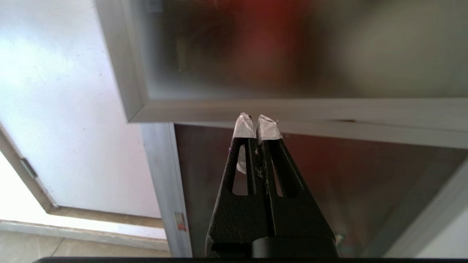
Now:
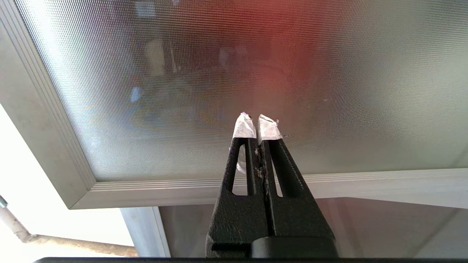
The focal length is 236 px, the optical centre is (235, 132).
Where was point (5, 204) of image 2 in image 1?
[34, 175]
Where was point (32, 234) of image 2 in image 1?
[55, 206]
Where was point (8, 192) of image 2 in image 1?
[38, 164]
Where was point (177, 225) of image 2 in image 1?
[189, 168]
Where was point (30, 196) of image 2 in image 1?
[56, 168]
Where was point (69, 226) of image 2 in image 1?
[88, 197]
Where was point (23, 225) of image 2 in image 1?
[48, 196]
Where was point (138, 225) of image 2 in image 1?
[158, 168]
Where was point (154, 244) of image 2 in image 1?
[170, 188]
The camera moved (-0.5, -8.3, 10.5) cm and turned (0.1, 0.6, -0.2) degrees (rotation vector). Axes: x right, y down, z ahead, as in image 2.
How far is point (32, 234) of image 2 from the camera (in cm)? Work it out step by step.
In image 1: (55, 206)
Lens distortion: small
Corrected for the turn = (55, 206) rotated by (-0.1, -0.6, 0.2) degrees = (51, 206)
Disparity in y = 206 - 234 = -28 px
Pixels from centre = 206 - 132 = 74 px
Depth = (focal length · move down - pixels from centre · move ahead) / disparity = (236 · (-8.3) - 74 · 10.5) / (-28) = (-1958.8 - 777) / (-28) = -2735.8 / (-28) = 97.7 cm
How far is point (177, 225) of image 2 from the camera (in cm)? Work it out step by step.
In image 1: (189, 168)
Lens distortion: small
Corrected for the turn = (189, 168) rotated by (-0.1, -0.6, 0.2) degrees = (186, 168)
Disparity in y = 168 - 225 = -57 px
Pixels from centre = 168 - 132 = 36 px
Depth = (focal length · move down - pixels from centre · move ahead) / disparity = (236 · (-8.3) - 36 · 10.5) / (-57) = (-1958.8 - 378) / (-57) = -2336.8 / (-57) = 41.0 cm
